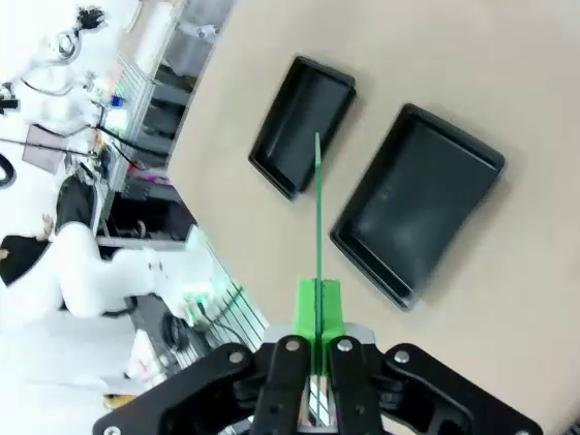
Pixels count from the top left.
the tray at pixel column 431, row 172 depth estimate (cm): 40
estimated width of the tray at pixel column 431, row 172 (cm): 12
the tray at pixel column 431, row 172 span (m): 0.19
